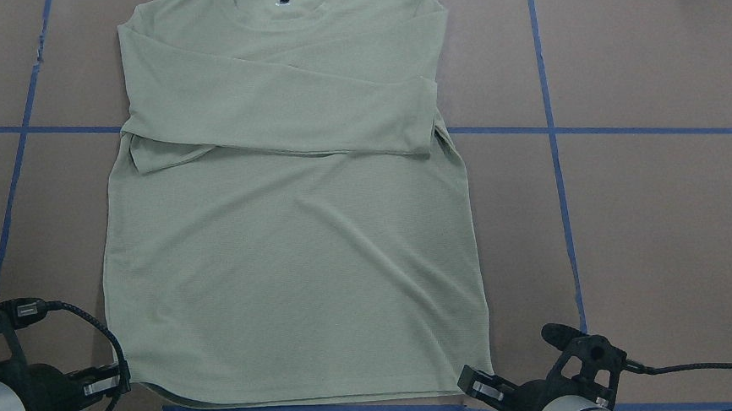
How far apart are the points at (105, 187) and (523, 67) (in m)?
0.671
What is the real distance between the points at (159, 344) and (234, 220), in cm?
20.7
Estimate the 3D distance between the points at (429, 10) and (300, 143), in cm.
31.8
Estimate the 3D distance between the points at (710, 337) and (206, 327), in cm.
67.6
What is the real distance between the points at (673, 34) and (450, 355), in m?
0.667
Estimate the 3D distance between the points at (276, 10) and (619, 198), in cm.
60.2
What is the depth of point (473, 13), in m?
0.978
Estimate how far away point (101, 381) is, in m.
0.560
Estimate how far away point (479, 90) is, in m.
0.928
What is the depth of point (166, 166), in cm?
86.7
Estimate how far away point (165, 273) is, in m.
0.820
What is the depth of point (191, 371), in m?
0.742
